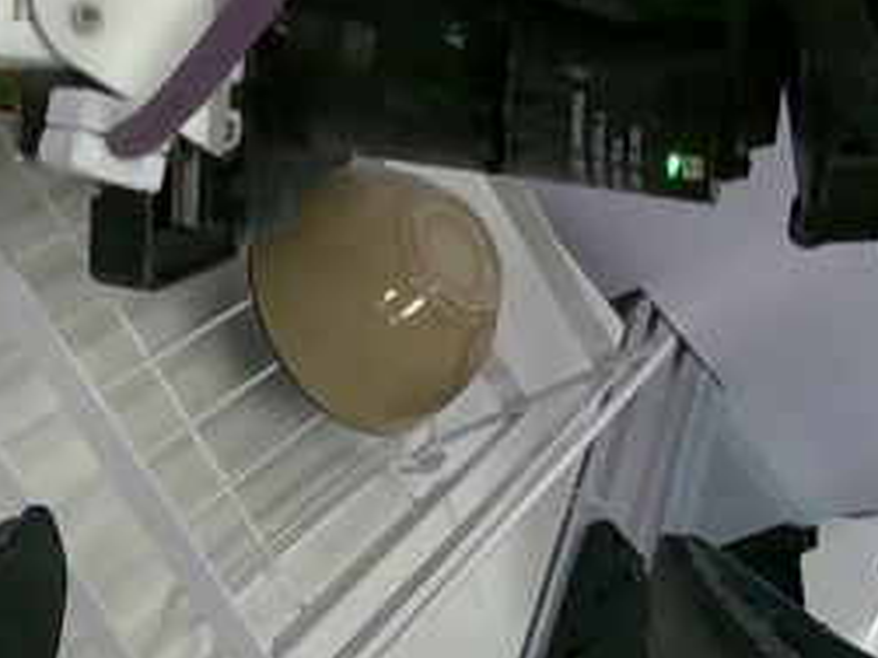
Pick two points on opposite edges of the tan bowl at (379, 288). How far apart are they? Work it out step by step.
True size ~ 9.9 cm
Opposite edges: (294, 382), (470, 206)
Size in the image = sqrt((470 - 294)**2 + (382 - 206)**2) = 249 px
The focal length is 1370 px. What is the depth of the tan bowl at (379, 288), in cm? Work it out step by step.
Depth = focal length * true size / size in the image = 1370 * 9.9 / 249 = 54.5 cm
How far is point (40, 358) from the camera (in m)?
0.377
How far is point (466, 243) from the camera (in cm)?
54.2
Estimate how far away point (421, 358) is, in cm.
52.3
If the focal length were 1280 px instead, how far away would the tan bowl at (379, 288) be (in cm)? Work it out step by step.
Depth = focal length * true size / size in the image = 1280 * 9.9 / 249 = 50.9 cm
